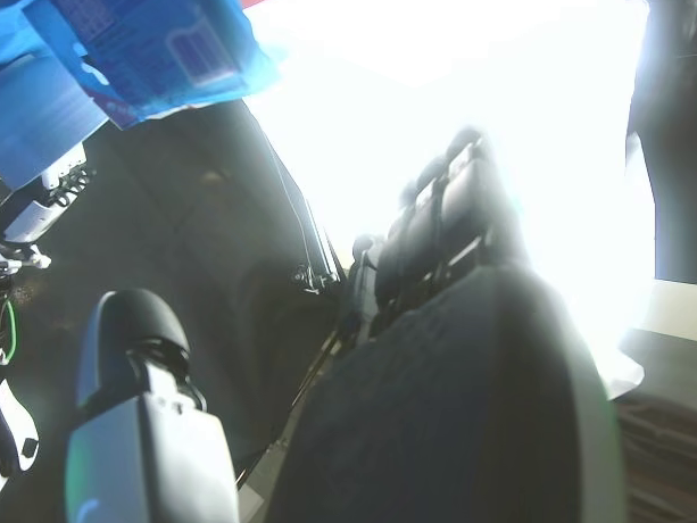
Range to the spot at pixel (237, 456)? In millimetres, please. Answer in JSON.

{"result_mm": 950}

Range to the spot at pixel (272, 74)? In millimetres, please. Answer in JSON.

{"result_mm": 157}

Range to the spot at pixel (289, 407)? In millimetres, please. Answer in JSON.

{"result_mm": 1064}

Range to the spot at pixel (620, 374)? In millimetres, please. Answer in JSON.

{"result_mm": 477}

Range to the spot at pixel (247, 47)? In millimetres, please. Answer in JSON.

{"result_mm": 149}

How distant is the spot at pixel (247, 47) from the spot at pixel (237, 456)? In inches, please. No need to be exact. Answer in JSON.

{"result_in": 40}

